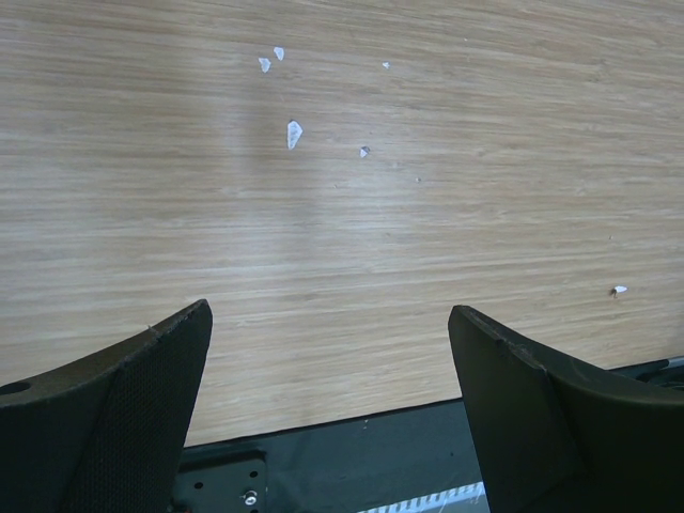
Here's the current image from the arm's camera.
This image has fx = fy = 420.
distance camera the point at (216, 228)
25.7 centimeters
What's farther from the viewpoint: the point at (44, 483) or the point at (359, 398)?
The point at (359, 398)
in the picture how much farther away the point at (571, 28) is than the point at (60, 291)
4.8 centimeters
What's nearer the camera in this picture, the point at (486, 165) or the point at (36, 370)?
The point at (36, 370)
Give me the direct distance from the point at (60, 291) to the point at (571, 28).
37.1 centimeters
